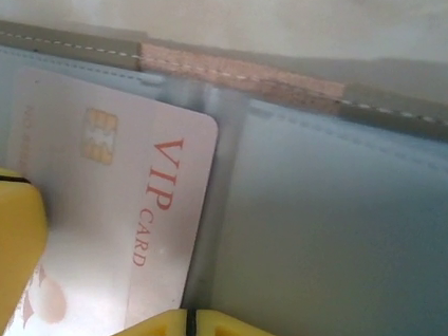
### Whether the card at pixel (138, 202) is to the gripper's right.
No.

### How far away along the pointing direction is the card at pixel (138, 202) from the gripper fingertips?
Roughly 18 millimetres.

